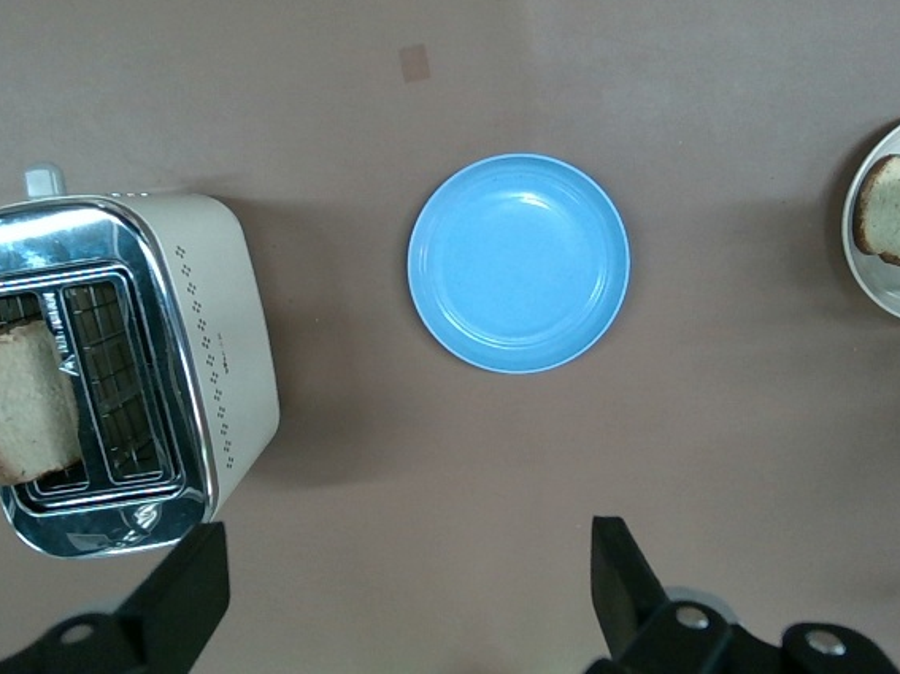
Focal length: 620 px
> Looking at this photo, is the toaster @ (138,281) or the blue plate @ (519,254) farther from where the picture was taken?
the blue plate
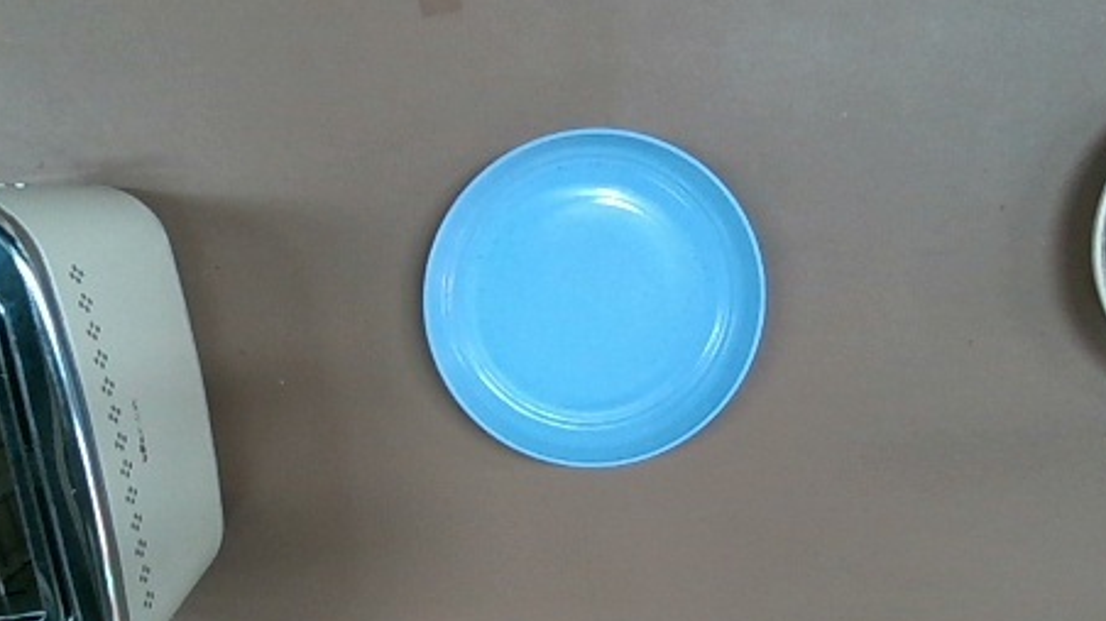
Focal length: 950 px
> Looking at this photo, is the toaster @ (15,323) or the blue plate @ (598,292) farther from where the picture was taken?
the blue plate
